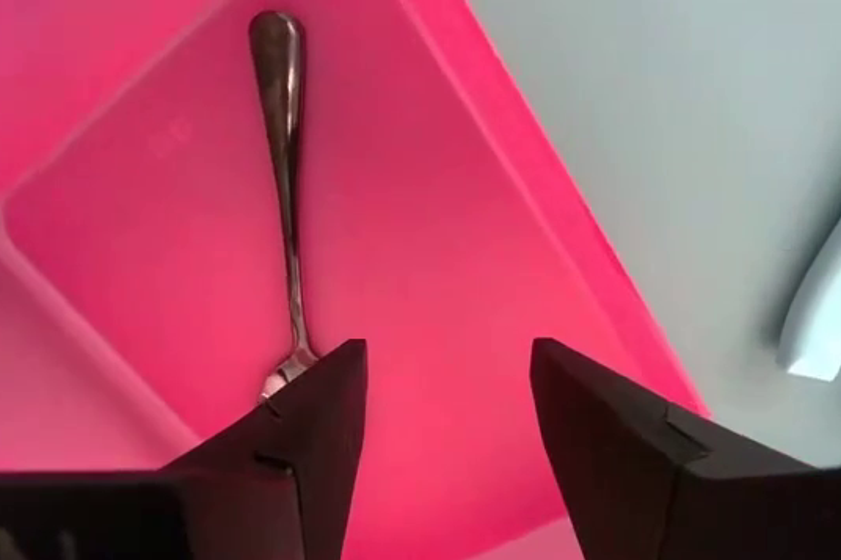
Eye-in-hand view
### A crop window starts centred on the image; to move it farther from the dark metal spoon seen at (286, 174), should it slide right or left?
Right.

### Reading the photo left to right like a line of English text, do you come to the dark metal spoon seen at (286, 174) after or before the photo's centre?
Before.

